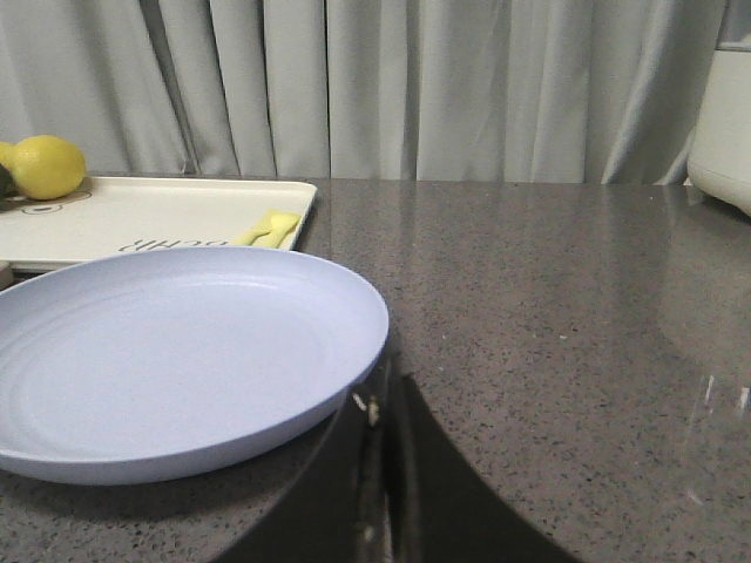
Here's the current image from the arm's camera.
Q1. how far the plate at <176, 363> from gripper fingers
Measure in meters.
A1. 0.230 m

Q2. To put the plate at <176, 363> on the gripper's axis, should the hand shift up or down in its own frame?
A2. down

